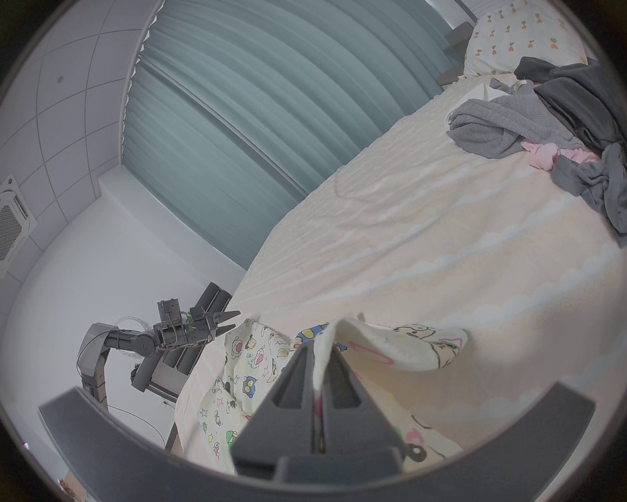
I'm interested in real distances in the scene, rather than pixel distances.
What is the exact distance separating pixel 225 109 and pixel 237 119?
0.150 m

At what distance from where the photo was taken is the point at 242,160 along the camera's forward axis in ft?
4.457

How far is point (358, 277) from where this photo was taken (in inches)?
10.51

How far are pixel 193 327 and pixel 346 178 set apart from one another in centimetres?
76.8

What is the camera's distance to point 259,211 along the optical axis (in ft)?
5.658

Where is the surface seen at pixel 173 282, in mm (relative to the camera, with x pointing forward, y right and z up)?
(1932, -1913, -426)

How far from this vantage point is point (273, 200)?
1.592m

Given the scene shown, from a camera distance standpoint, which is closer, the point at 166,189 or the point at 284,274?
the point at 284,274

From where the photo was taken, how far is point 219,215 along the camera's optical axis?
6.220ft

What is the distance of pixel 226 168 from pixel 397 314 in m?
1.789

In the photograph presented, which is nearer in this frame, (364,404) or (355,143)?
(364,404)

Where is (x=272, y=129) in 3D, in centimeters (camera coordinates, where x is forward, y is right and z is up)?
(113.6, -30.9, 92.9)

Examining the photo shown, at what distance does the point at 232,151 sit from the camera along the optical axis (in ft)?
4.317

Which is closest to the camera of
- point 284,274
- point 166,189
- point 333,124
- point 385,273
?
point 385,273

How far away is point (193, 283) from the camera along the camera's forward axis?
6.869ft

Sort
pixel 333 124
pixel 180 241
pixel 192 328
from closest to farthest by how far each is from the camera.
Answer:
pixel 192 328
pixel 333 124
pixel 180 241

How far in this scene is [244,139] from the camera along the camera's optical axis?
48.13 inches

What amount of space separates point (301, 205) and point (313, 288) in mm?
863

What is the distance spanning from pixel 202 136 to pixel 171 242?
152.2 centimetres

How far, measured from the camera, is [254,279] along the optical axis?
811mm

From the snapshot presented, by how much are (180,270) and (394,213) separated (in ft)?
8.702

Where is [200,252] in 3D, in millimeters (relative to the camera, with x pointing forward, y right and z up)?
(2213, -1617, -12)

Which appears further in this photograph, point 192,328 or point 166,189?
point 166,189
